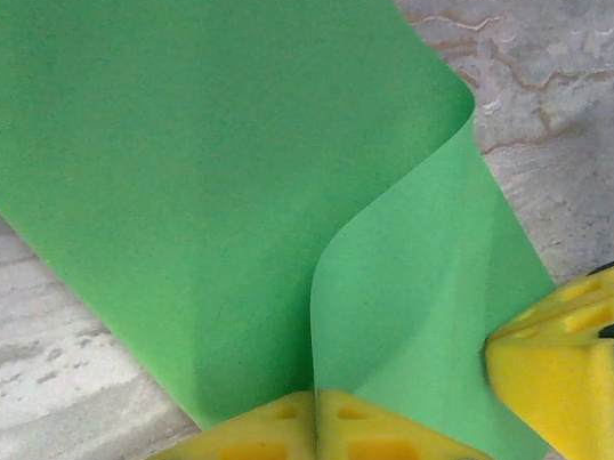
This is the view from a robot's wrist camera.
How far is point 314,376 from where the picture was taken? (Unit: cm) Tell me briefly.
Point 314,376 lies at roughly 9.7 centimetres from the camera.
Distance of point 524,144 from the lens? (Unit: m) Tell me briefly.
In this image, the depth of point 524,144 is roughly 0.131 metres.
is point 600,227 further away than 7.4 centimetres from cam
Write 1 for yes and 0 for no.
1
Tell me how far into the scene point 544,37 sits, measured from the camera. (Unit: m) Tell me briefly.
Relative to the camera, point 544,37 sits at a depth of 0.136 metres.
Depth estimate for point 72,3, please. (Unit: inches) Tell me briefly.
The camera is separated from point 72,3 by 3.2 inches.
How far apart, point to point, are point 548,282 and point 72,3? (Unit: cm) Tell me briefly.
Straight-line distance, point 548,282 to point 72,3: 13.6 centimetres.
